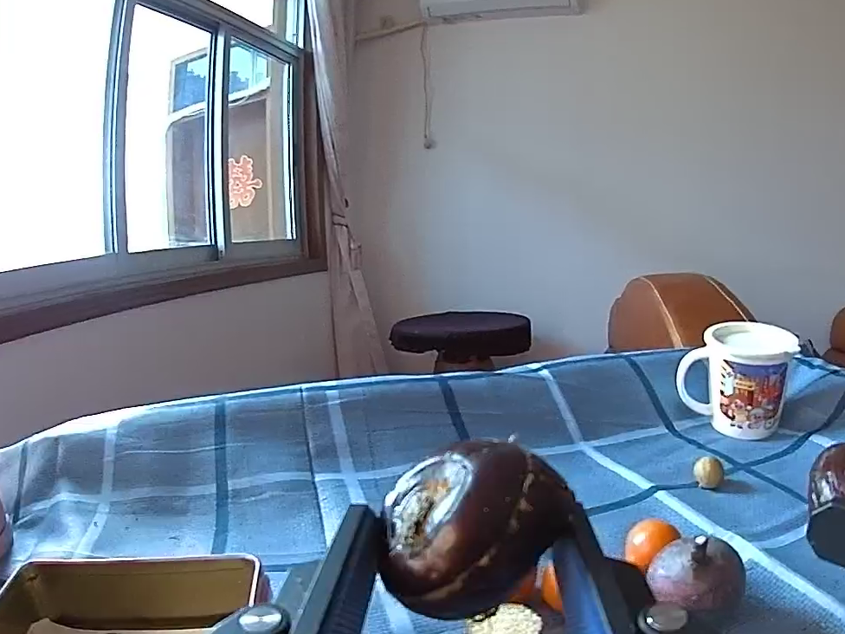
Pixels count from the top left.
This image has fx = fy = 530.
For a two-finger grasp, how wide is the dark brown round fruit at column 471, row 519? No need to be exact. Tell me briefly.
Somewhere near 41mm.
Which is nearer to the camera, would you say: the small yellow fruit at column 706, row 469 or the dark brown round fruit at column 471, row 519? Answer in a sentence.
The dark brown round fruit is nearer.
